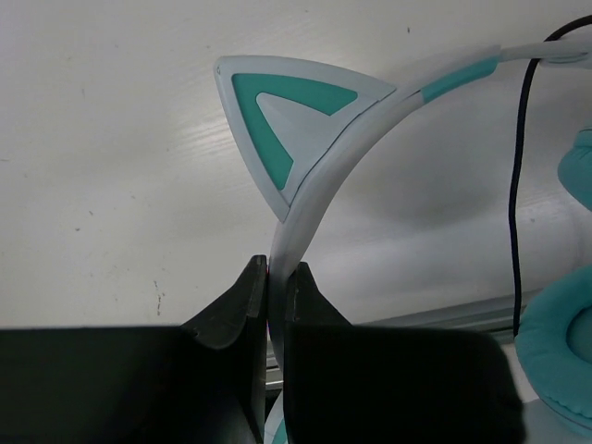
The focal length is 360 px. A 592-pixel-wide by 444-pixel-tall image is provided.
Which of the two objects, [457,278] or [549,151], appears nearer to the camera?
[549,151]

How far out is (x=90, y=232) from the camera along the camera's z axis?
35.2 cm

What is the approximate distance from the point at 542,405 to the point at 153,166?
31.5 cm

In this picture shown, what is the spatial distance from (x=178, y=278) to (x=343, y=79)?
29.3 cm

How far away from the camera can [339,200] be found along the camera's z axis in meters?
0.30

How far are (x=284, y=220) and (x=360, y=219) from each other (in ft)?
0.62

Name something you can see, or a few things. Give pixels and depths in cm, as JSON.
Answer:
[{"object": "teal cup", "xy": [560, 356], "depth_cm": 15.7}, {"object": "cat ear", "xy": [277, 120], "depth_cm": 11.1}]

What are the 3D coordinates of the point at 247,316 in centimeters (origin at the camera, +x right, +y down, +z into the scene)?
(-1.1, 2.1, 8.4)

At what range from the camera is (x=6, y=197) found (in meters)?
0.36

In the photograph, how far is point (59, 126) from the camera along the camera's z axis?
32.1 cm

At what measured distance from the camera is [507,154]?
0.26 m

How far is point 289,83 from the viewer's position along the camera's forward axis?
0.351 ft

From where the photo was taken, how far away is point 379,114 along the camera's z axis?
0.11m

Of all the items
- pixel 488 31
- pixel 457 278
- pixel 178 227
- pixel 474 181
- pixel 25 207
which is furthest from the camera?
pixel 25 207

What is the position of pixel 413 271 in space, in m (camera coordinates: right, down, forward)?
(0.099, 0.039, 0.307)

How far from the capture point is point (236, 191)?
12.27 inches

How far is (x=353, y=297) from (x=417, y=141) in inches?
5.64

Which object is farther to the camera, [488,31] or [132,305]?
[132,305]
